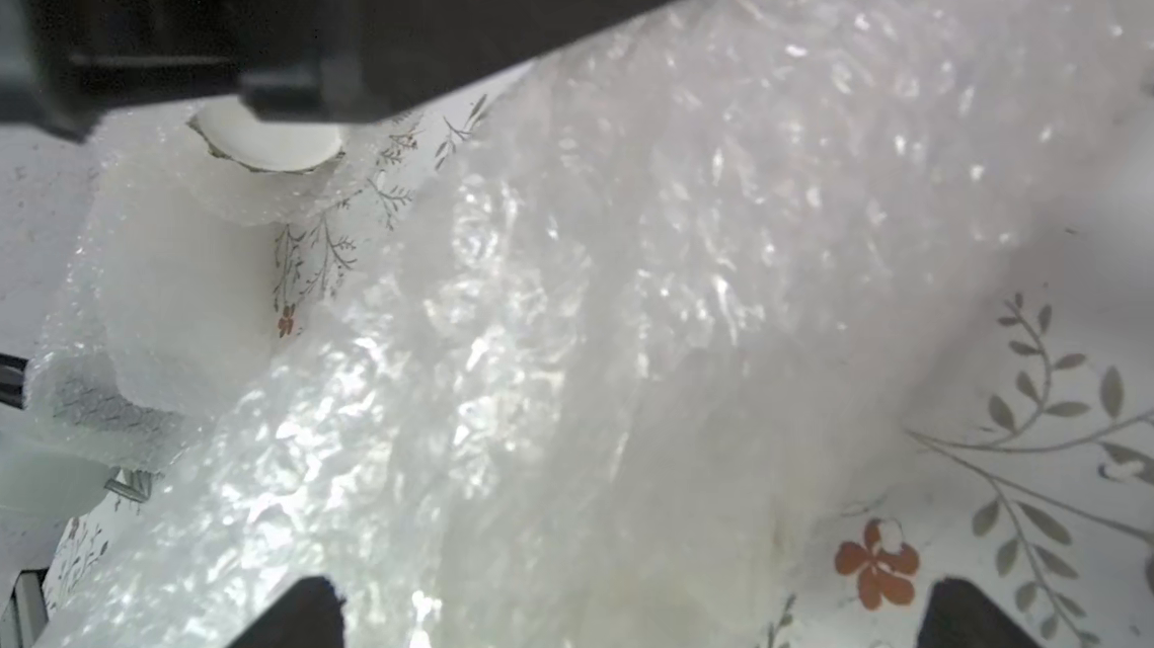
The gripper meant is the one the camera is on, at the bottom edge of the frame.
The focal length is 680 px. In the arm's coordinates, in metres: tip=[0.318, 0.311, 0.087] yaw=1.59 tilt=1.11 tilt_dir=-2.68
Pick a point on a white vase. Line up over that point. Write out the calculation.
White vase: pixel (276, 149)
Spot straight below the gripper: (860, 623)
Offset right in the picture ≈ -0.278 m
Offset up in the picture ≈ 0.207 m
Picture right, in the arm's axes = (cos(yaw), sin(yaw)) = (cos(1.59), sin(1.59)) = (-0.019, 1.000)
Picture up, in the arm's axes = (-sin(yaw), cos(yaw)) = (-1.000, -0.019)
Move = offset right · picture right + offset up · picture up = -0.278 · (-0.019, 1.000) + 0.207 · (-1.000, -0.019) = (-0.202, -0.282) m
Target = tip + move = (0.318, 0.311) + (-0.202, -0.282) = (0.116, 0.029) m
Distance to move = √((-0.202)² + (-0.282)²) = 0.347 m
Lined up to begin with (within 0.02 m)? 0.347 ≥ 0.02, so no
